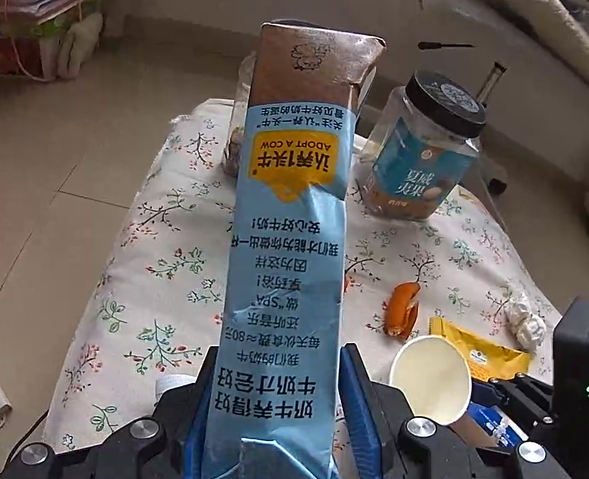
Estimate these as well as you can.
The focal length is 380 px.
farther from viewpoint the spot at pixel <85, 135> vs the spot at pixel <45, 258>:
the spot at pixel <85, 135>
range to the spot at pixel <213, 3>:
1.030m
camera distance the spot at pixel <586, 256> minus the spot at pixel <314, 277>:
1.037m
